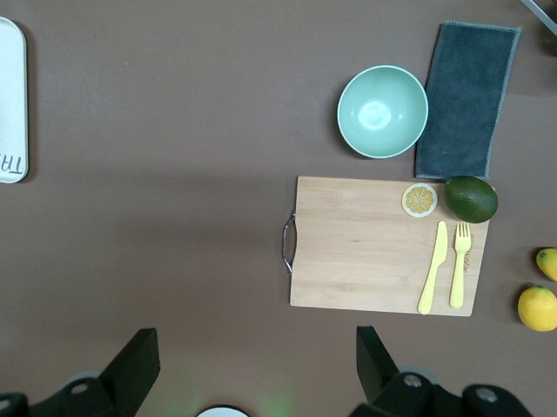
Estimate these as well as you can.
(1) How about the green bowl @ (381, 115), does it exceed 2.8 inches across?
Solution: Yes
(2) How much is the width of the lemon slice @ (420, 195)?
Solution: roughly 2.3 inches
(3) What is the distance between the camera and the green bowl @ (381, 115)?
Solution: That's 21.3 inches.
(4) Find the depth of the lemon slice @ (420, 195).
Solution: Somewhere near 22.0 inches.
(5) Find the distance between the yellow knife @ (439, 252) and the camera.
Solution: I'd say 22.8 inches.
